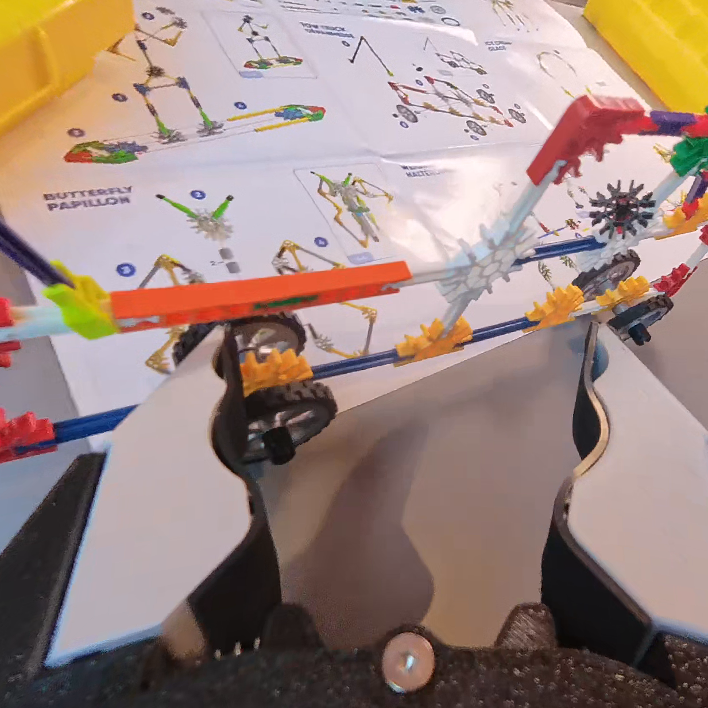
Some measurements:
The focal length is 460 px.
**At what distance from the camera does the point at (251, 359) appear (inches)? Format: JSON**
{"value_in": 5.4}

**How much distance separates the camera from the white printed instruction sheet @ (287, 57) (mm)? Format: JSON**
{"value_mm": 320}

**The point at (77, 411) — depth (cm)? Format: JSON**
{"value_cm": 17.4}

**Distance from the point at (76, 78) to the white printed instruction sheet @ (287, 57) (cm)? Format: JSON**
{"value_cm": 12.7}

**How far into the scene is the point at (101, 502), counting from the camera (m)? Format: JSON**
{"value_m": 0.082}

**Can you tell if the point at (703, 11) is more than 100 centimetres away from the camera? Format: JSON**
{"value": false}

